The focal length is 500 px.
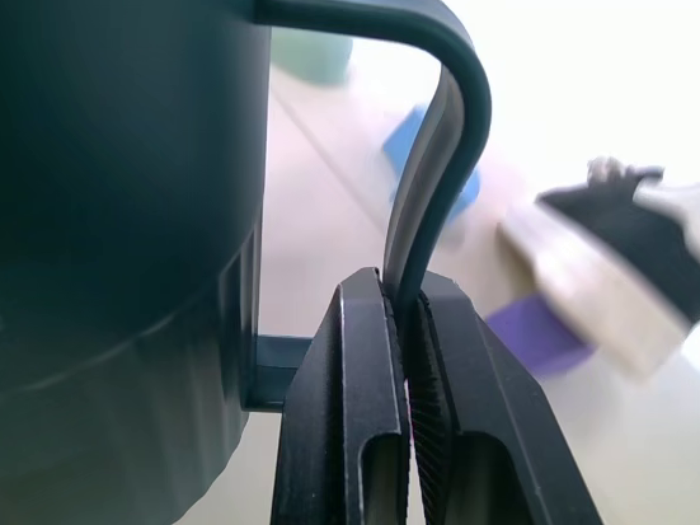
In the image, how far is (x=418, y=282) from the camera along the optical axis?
7.7 cm

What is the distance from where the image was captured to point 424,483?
0.223ft

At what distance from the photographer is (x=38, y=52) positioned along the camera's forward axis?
53mm

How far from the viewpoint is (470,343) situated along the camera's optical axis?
70 millimetres

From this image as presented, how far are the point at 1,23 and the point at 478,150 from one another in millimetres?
56

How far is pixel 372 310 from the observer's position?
0.236ft

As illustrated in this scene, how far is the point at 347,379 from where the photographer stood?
6.3 centimetres

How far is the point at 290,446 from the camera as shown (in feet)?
0.192

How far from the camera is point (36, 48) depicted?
0.053 m

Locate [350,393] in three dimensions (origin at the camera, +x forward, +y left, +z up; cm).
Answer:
(6.2, 0.0, -1.6)

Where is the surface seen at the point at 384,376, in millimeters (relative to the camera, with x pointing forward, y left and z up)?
(64, -4, -15)

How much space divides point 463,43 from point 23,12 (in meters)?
0.048

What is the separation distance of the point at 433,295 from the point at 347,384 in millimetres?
22

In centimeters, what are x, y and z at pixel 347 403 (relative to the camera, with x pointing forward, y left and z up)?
(6.1, 0.0, -1.7)

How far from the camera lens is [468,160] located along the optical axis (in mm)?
67
